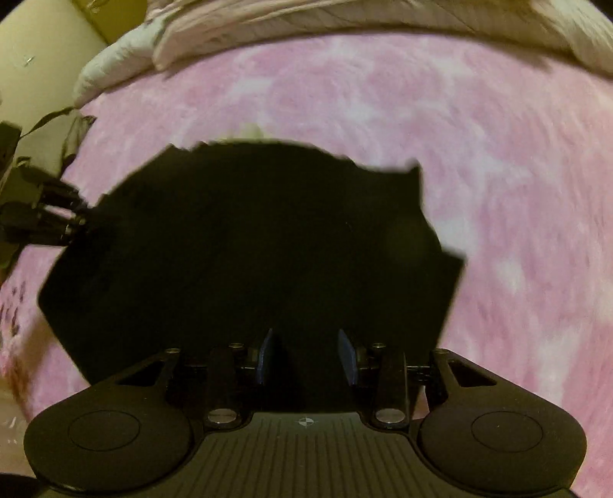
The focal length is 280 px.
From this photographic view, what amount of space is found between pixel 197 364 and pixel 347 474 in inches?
2.51

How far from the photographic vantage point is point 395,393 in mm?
68

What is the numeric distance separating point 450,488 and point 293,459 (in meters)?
0.031

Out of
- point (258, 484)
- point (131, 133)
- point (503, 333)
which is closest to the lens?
point (258, 484)

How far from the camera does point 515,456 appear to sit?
0.037 meters

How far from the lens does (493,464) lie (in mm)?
37

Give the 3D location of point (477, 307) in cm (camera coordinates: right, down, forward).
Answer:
(11.2, 2.3, 16.2)

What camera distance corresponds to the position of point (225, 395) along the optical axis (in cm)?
6.6

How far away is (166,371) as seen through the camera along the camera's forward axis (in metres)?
0.075

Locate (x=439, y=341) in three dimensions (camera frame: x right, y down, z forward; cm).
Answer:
(8.2, 4.3, 15.6)

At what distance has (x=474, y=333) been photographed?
157 millimetres

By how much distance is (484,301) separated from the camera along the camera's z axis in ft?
0.531

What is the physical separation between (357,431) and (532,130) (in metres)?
0.299

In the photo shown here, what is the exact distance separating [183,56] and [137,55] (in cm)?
15.1

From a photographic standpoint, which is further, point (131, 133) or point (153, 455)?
point (131, 133)

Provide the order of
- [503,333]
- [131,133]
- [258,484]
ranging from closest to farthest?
[258,484] → [503,333] → [131,133]

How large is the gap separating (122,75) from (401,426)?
0.816 m

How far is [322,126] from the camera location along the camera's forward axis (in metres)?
0.247

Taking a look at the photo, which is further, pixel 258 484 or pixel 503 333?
pixel 503 333

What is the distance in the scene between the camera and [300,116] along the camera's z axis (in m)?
0.260

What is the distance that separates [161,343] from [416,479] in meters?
0.189

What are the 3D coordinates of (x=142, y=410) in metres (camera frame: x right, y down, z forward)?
(-0.037, 0.032, 0.054)

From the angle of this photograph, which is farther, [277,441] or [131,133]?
[131,133]
